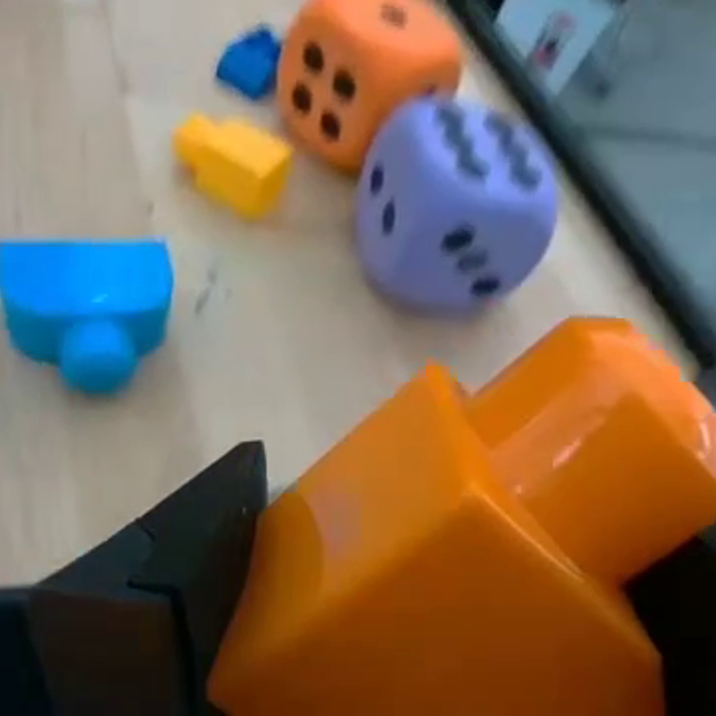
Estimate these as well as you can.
**Can you measure the small dark-blue block seen at (247, 58) to the orange block seen at (492, 537)?
A. 841 millimeters B. 3887 millimeters C. 1808 millimeters D. 391 millimeters**
D. 391 millimeters

**i need the depth for the orange block seen at (492, 537)
A. 97 millimeters B. 63 millimeters**
B. 63 millimeters

**Width of the small yellow block seen at (231, 162) please.
A. 68 millimeters B. 26 millimeters C. 108 millimeters D. 42 millimeters**
D. 42 millimeters

**What is the longest measurement of the small yellow block seen at (231, 162)?
A. 60 millimeters B. 39 millimeters**
A. 60 millimeters

**The small yellow block seen at (231, 162) or the small dark-blue block seen at (247, 58), farther from camera?
A. the small dark-blue block B. the small yellow block**
A. the small dark-blue block

